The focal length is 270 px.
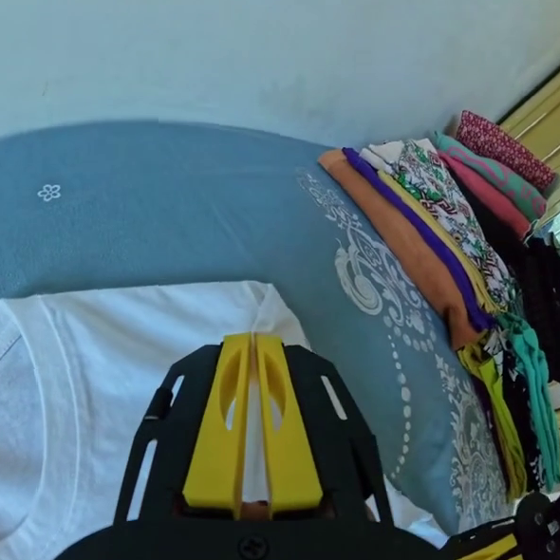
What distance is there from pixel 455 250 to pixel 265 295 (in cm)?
31.6

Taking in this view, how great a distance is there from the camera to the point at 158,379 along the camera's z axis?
0.447 ft

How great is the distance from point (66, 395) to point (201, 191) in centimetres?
21.1

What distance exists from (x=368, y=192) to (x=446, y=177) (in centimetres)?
24.9

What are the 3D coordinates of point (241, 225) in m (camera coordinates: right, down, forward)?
(-0.036, -0.053, 0.256)

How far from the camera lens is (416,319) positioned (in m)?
0.36

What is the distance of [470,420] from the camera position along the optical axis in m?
0.32

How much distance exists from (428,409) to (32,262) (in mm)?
415

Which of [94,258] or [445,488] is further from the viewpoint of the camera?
[445,488]

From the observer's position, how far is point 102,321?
0.14 m

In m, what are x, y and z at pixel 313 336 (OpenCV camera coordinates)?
(0.030, 0.049, 0.233)

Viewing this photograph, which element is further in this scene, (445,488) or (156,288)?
(445,488)

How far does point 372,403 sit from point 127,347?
0.719ft

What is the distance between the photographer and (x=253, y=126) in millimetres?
418

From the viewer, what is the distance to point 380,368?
0.864ft

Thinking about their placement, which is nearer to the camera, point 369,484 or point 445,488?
point 369,484

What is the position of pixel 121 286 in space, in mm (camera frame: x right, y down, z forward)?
(-104, 0, 158)

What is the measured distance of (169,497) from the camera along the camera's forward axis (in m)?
0.05

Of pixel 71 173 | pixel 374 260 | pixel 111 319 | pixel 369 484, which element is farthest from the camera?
pixel 374 260

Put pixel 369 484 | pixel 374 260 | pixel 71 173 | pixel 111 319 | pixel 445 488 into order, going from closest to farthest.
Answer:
pixel 369 484
pixel 111 319
pixel 71 173
pixel 445 488
pixel 374 260

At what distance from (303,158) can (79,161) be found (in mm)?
340

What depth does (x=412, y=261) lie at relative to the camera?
40.2 centimetres

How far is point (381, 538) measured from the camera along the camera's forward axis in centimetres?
3.7
